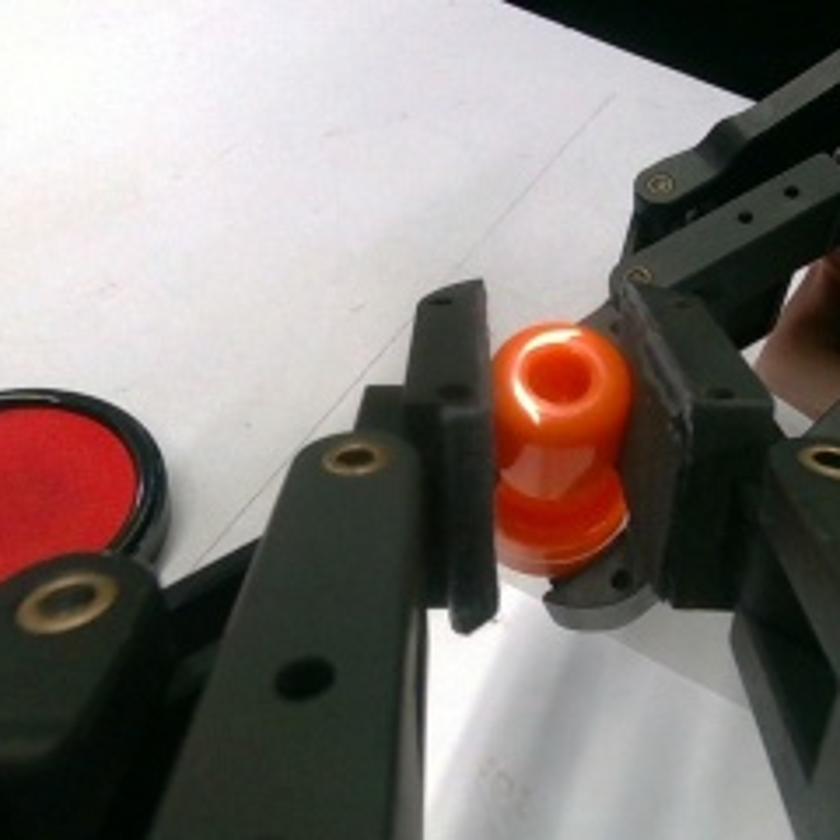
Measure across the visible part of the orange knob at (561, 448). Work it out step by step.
Physical size ~ 3.6 cm
Opposite edges: (561, 323), (561, 575)
Size in pixels = 575 - 323 = 252 px
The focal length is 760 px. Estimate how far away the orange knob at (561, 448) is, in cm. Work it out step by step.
Distance from the camera = focal length * physical size / size in pixels = 760 * 3.6 / 252 = 10.9 cm
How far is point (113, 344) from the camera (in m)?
0.230
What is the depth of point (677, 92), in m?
0.422
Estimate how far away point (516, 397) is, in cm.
9.6
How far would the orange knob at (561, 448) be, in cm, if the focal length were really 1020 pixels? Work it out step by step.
Distance from the camera = focal length * physical size / size in pixels = 1020 * 3.6 / 252 = 14.6 cm
